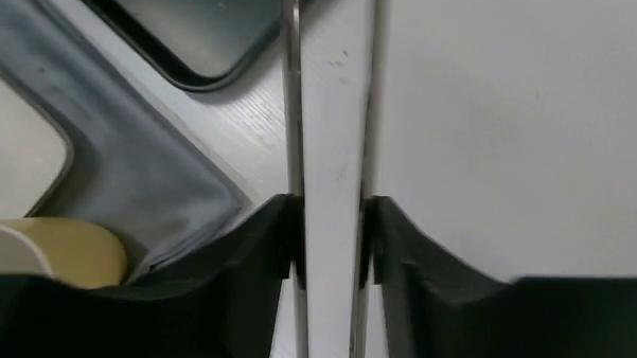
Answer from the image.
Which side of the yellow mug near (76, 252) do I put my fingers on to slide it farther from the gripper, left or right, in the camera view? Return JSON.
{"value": "right"}
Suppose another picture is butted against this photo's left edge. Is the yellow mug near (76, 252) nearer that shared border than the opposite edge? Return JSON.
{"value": "yes"}
